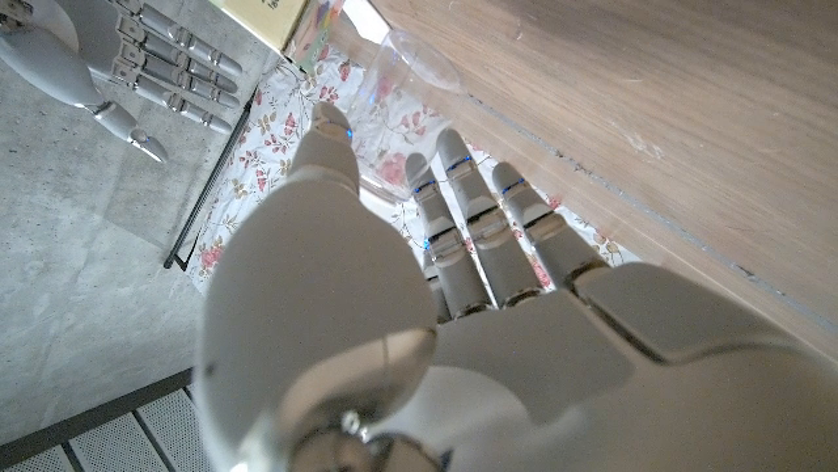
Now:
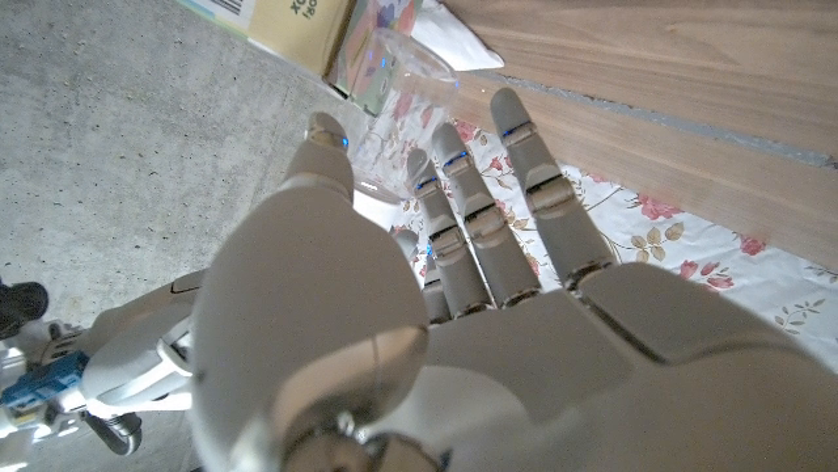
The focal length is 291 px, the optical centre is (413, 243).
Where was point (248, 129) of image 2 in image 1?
hidden
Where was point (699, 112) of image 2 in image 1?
[510, 115]
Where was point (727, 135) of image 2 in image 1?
[523, 131]
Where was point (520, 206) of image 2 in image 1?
hidden
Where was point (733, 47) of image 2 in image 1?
[511, 87]
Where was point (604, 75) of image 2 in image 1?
[465, 79]
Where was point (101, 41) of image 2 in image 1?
out of view
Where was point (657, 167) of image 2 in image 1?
[503, 144]
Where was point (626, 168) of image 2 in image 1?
[489, 142]
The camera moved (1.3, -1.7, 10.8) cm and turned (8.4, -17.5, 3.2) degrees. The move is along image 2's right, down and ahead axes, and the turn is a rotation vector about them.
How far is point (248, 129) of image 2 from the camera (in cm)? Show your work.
Same point in image 1: hidden, so can't triangulate
Estimated depth ≈ 73.6 cm
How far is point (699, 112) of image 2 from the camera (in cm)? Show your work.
Same point in image 1: (510, 115)
Lens distortion: small, but non-square pixels can throw off triangulation
Estimated depth ≈ 18.9 cm
